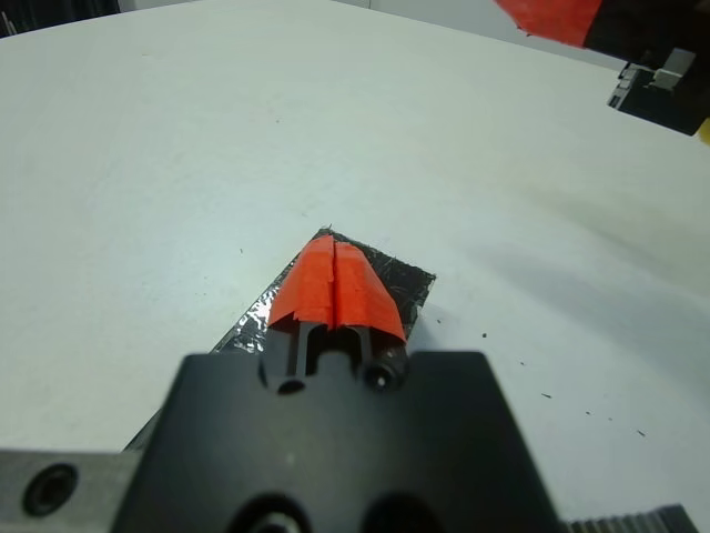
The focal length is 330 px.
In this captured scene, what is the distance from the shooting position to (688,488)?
4.58 inches

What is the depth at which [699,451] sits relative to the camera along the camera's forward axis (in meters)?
0.126

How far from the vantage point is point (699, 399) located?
14.3 cm

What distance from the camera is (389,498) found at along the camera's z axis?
0.140ft

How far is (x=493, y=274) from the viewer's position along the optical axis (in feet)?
0.600

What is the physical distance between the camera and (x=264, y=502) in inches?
1.69

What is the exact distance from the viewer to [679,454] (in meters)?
0.126
